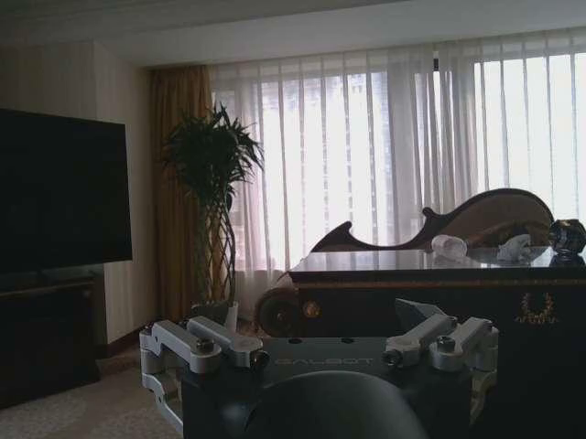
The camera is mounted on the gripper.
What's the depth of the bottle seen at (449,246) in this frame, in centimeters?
Estimated at 97.6 cm.
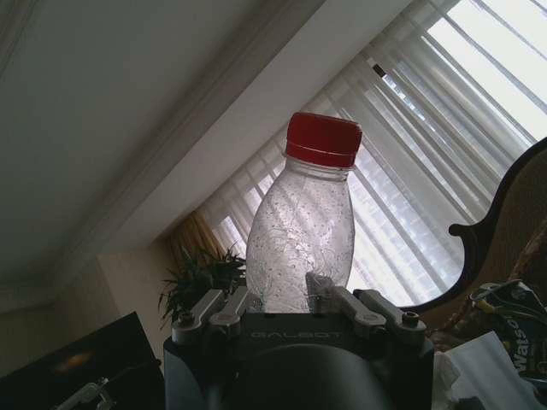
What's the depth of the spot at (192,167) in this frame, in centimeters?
Estimated at 236.5 cm.
